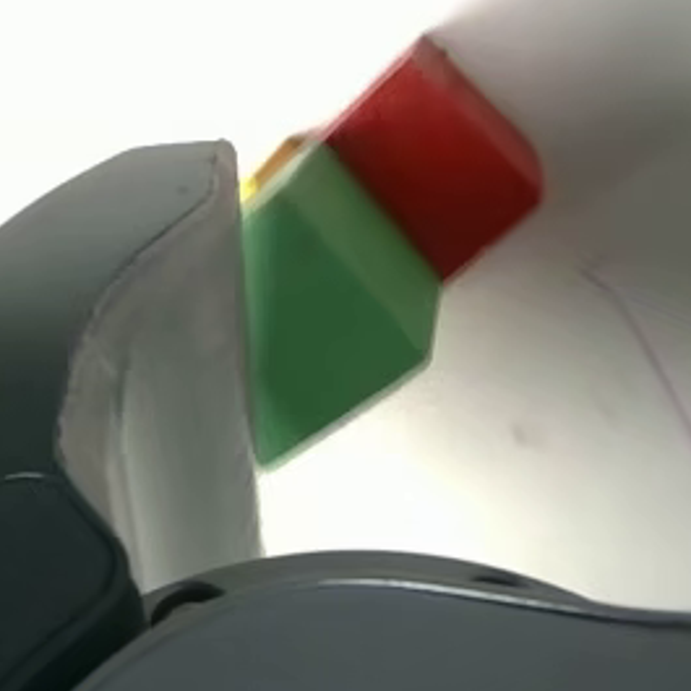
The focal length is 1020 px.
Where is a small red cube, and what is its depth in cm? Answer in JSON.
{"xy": [423, 139], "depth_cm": 21.7}
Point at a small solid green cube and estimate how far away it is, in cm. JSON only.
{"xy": [342, 295], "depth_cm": 19.7}
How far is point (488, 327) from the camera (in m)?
0.255
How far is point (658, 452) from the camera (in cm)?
25.4
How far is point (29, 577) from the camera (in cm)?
6.7
